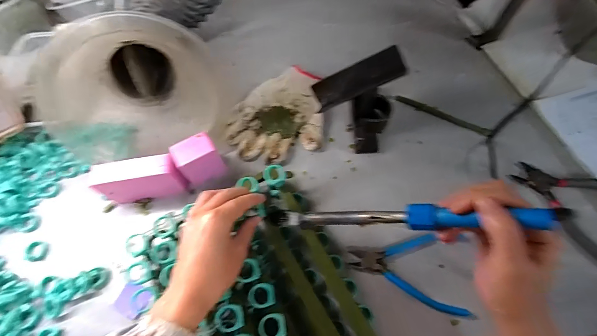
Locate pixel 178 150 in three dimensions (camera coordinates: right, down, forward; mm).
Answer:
(-164, -24, 432)

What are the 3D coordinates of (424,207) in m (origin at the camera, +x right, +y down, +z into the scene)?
(0.118, 0.038, 0.297)

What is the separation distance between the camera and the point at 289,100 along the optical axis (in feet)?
1.751

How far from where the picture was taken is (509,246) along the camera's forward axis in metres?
0.251

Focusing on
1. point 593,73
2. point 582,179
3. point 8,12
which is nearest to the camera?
point 582,179

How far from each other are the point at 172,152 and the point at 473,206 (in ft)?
1.195

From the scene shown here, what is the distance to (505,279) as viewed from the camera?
260mm

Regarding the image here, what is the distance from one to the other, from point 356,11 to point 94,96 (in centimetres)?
55.4

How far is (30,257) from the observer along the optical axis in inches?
16.97

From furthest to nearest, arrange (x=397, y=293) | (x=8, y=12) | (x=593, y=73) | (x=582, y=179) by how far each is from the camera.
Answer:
(x=8, y=12) > (x=593, y=73) > (x=582, y=179) > (x=397, y=293)

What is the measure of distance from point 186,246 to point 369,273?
0.230m

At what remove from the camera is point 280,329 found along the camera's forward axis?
1.083 ft

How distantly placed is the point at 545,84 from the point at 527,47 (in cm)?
8.6

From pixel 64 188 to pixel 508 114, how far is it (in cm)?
72.1

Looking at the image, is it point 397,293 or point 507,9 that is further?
point 507,9

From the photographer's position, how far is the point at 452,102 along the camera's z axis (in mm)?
563

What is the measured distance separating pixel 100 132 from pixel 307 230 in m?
0.368

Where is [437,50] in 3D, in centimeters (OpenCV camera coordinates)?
(27.2, -23.0, 61.7)

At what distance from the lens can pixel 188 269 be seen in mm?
298

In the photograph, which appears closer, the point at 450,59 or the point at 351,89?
the point at 351,89

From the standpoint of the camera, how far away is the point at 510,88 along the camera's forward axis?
0.530m

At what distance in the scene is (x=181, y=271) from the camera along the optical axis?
30.1cm
